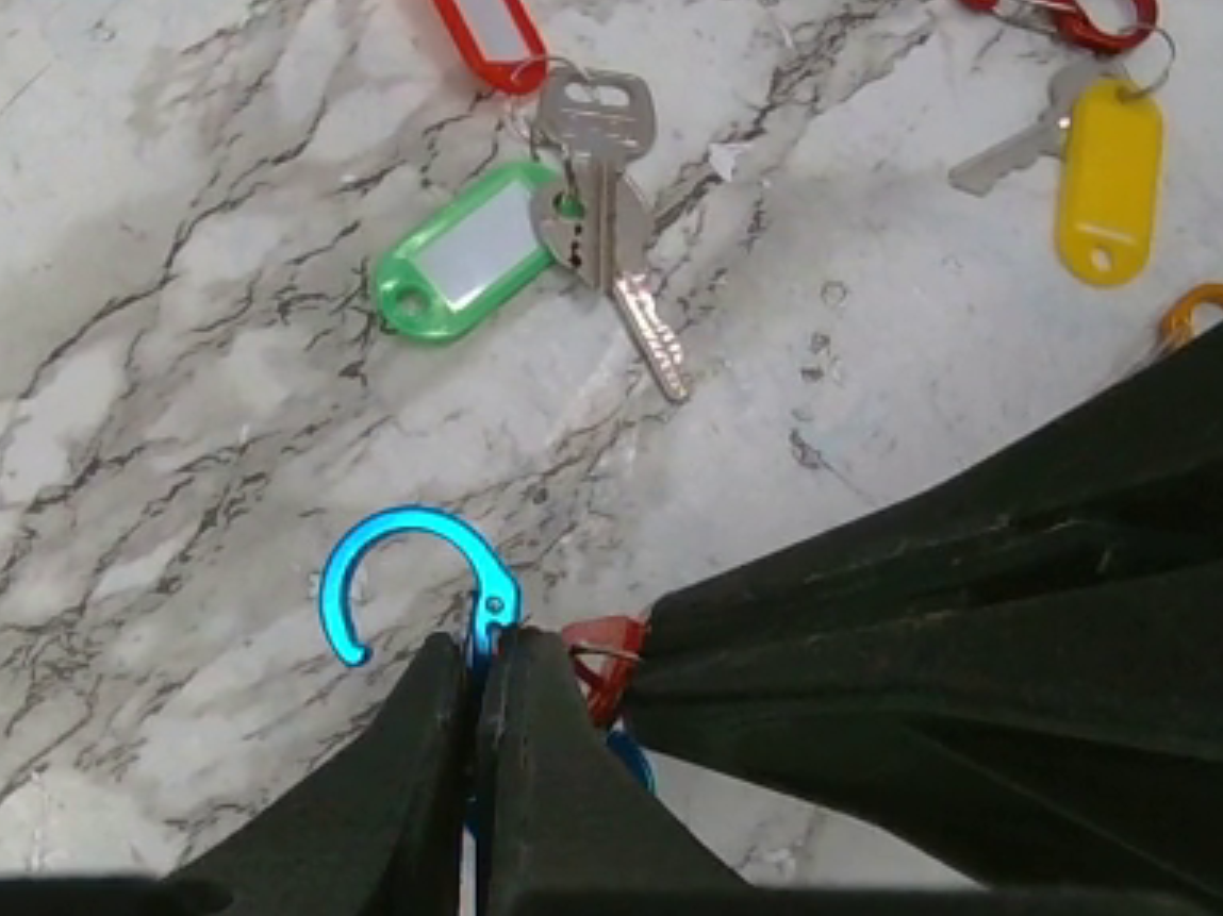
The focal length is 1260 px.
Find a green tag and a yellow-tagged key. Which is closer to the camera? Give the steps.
Green tag: pixel (477, 250), depth ~ 25.3 cm
Yellow-tagged key: pixel (1116, 122), depth ~ 28.2 cm
Comparison: 25.3 < 28.2
Closer: green tag
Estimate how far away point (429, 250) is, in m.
0.251
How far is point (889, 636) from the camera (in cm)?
10.8
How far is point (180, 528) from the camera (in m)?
0.238
